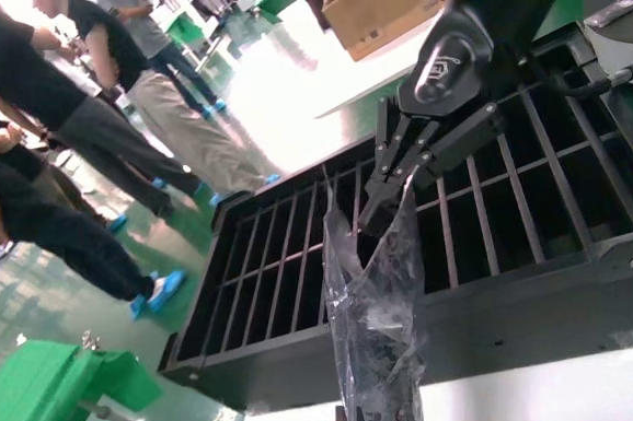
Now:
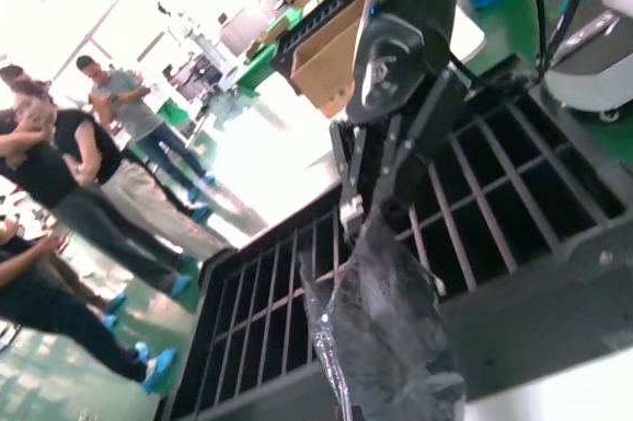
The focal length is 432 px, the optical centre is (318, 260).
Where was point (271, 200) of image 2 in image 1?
[282, 137]
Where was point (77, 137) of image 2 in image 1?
[88, 43]
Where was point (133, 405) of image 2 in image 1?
[129, 326]
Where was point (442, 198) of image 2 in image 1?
[474, 172]
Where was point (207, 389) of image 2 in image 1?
[215, 332]
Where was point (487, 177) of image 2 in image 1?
[524, 157]
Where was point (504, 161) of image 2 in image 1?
[544, 142]
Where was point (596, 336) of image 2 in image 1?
[606, 332]
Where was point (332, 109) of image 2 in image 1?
[361, 52]
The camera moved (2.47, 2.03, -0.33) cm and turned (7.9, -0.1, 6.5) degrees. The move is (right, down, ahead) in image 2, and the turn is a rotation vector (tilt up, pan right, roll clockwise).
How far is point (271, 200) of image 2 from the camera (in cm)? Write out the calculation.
Same point in image 1: (282, 137)
Lens distortion: small
With the camera's turn undone = (282, 137) rotated by (-7.9, 0.1, -6.5) degrees = (274, 204)
Shift in y = 204 - 200 = 4 px, too small to triangulate
Estimated depth: about 309.6 cm
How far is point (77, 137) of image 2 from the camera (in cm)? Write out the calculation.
Same point in image 1: (88, 43)
Lens distortion: small
With the camera's turn undone = (88, 43) rotated by (-7.9, 0.1, -6.5) degrees = (82, 138)
Shift in x = 82 - 77 = 5 px, too small to triangulate
Estimated depth: about 225.4 cm
